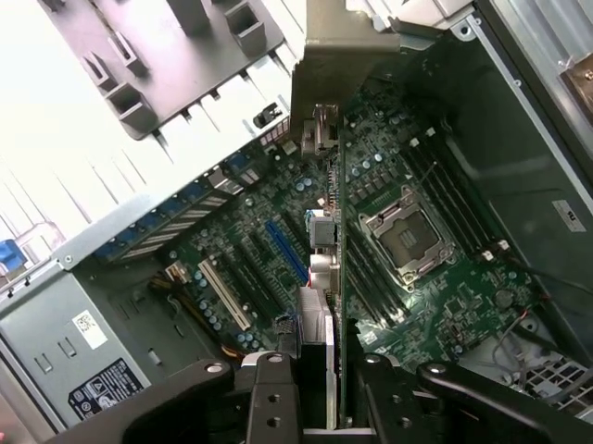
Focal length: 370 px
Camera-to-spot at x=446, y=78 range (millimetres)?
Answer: Roughly 319 mm
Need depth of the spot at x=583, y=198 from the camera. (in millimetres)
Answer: Roughly 250 mm
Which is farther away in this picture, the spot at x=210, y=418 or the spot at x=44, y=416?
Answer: The spot at x=44, y=416
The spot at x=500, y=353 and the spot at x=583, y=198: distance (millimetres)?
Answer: Roughly 233 mm
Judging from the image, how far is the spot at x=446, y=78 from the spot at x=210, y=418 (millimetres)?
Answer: Roughly 327 mm
